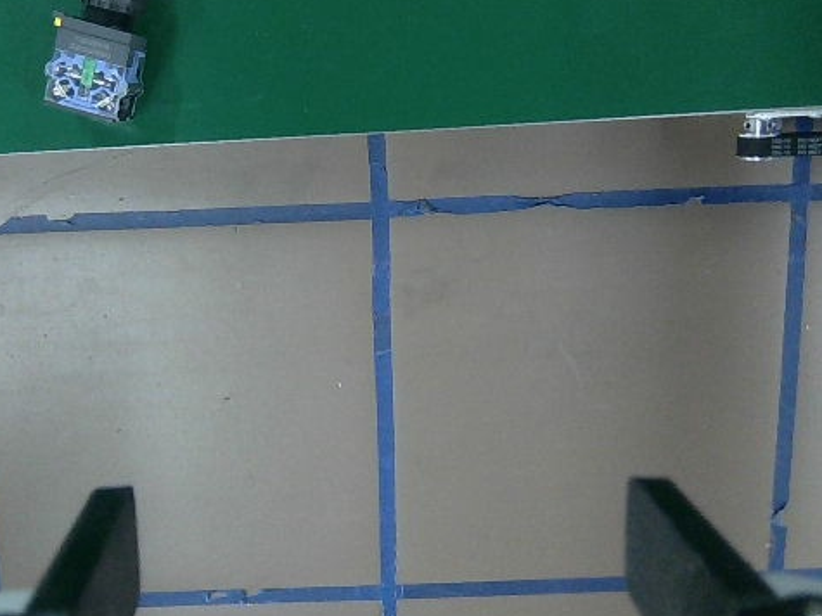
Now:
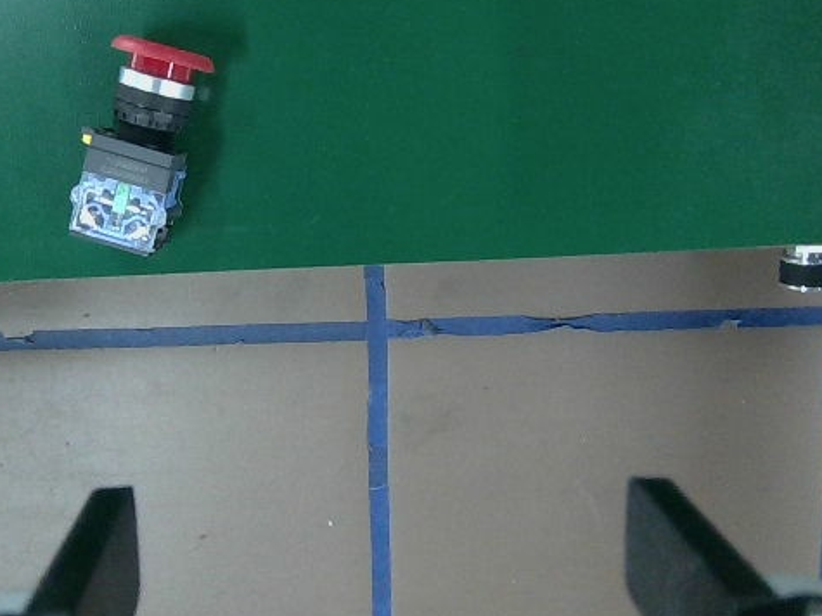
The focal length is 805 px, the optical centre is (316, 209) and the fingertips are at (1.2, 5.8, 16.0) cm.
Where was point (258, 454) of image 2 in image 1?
[275, 322]
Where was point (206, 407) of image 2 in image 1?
[228, 281]
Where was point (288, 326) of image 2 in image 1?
[300, 207]
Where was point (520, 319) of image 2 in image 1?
[507, 198]
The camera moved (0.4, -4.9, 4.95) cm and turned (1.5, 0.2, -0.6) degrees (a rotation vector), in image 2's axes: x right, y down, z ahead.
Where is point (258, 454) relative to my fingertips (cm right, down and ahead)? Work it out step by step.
Match in image 1: (275, 322)
Lens distortion: small
With the camera's turn undone = (275, 322) rotated by (-1.5, -0.2, 0.6) degrees = (271, 343)
Shift in y = 343 - 454 = -111 px
Pixels from centre = 343 - 209 = 134 px
Depth = (focal length * move down - pixels from centre * move ahead) / shift = (805 * (-4.9) - 134 * 4.95) / (-111) = (-3944.5 - 663.3) / (-111) = -4607.8 / (-111) = 41.5 cm
Right of the camera = (x - centre x) * depth / focal length = (258 - 316) * 41.5 / 805 = -3.0 cm
Down from the camera = (y - centre y) * depth / focal length = (454 - 209) * 41.5 / 805 = 12.6 cm
From the fingertips = (right, down, depth) - fingertips = (-3.0, 12.6, 41.5) - (1.2, 5.8, 16.0) = (-4.2, 6.8, 25.5) cm
Would closing now pinch that exact spot? no
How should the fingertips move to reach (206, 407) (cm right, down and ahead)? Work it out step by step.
Match in image 1: (228, 281)
Lens distortion: small
With the camera's turn undone = (228, 281) rotated by (-1.5, -0.2, 0.6) degrees = (224, 301)
Shift in y = 301 - 407 = -106 px
Pixels from centre = 301 - 209 = 92 px
Depth = (focal length * move down - pixels from centre * move ahead) / shift = (805 * (-4.9) - 92 * 4.95) / (-106) = (-3944.5 - 455.4) / (-106) = -4399.9 / (-106) = 41.5 cm
Right of the camera = (x - centre x) * depth / focal length = (206 - 316) * 41.5 / 805 = -5.7 cm
Down from the camera = (y - centre y) * depth / focal length = (407 - 209) * 41.5 / 805 = 10.2 cm
From the fingertips = (right, down, depth) - fingertips = (-5.7, 10.2, 41.5) - (1.2, 5.8, 16.0) = (-6.9, 4.4, 25.5) cm
Would closing now pinch that exact spot? no
